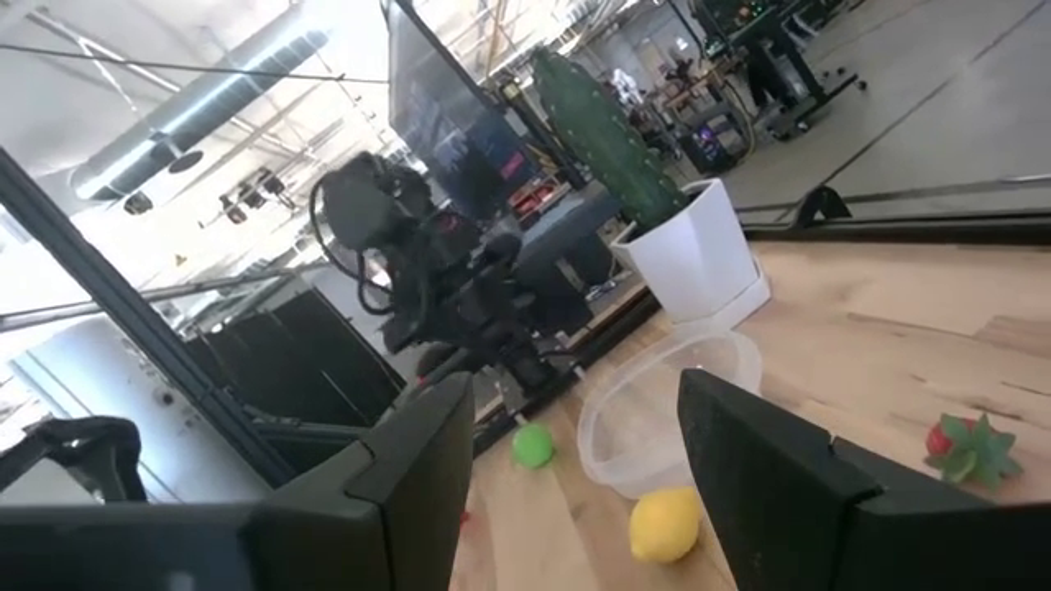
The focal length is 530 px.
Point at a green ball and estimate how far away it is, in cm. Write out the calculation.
Pixel: (531, 444)
Opposite edges: (533, 424), (533, 467)
Size in the image = 467 − 424 = 43 px
Physical size ≈ 5.0 cm
Distance from the camera = focal length × physical size ÷ size in the image = 530 × 5.0 ÷ 43 = 61.6 cm
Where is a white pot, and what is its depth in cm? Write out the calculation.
Pixel: (695, 265)
Opposite edges: (656, 295), (741, 233)
Size in the image = √((741 − 656)² + (295 − 233)²) = 105 px
Physical size ≈ 11.2 cm
Distance from the camera = focal length × physical size ÷ size in the image = 530 × 11.2 ÷ 105 = 56.5 cm
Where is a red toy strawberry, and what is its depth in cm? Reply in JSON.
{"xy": [969, 448], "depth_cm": 26.0}
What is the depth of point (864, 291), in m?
0.48
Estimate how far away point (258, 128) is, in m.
4.67
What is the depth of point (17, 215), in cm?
67.1
